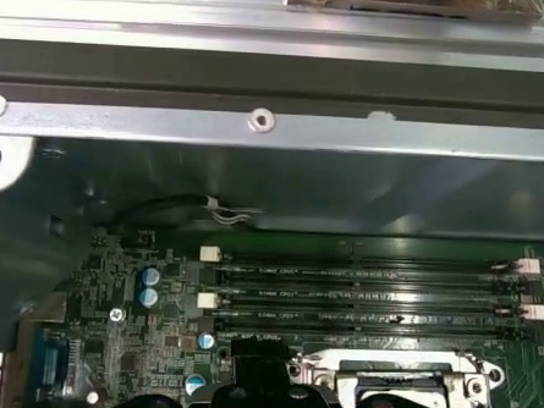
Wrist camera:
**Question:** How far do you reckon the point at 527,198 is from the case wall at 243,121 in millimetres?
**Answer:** 124 mm

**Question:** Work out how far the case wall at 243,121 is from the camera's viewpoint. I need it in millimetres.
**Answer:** 92 mm

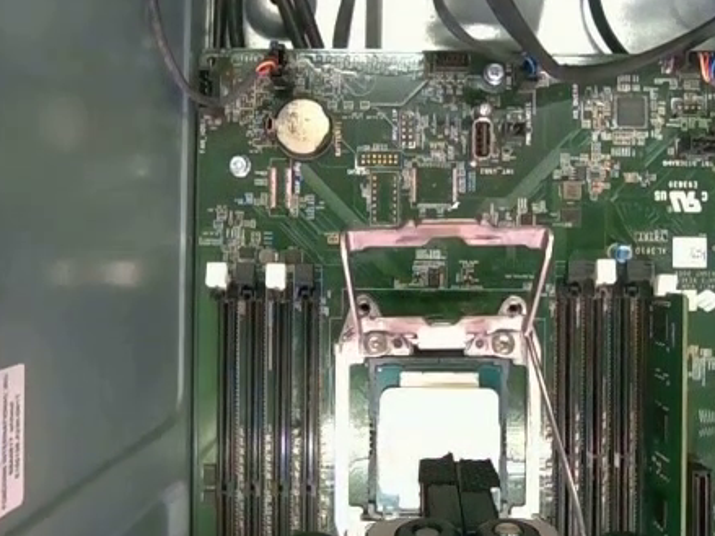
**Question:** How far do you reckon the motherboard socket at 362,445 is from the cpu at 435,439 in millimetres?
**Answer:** 28 mm

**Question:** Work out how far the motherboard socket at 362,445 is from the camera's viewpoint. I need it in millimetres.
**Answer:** 245 mm

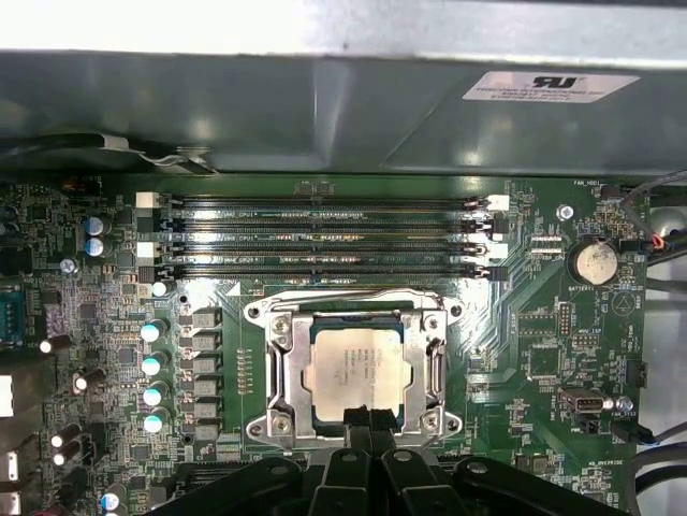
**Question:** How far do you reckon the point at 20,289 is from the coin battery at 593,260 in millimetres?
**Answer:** 267 mm

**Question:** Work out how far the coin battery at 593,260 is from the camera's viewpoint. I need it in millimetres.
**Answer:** 201 mm

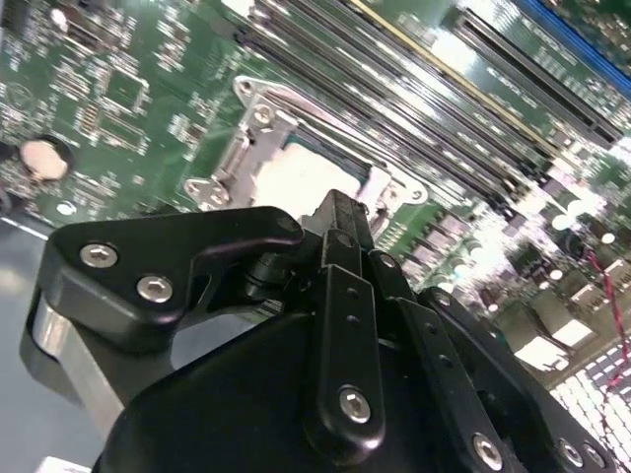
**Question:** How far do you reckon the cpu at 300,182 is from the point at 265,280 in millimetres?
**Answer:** 85 mm

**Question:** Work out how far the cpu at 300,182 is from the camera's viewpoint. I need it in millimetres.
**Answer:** 184 mm

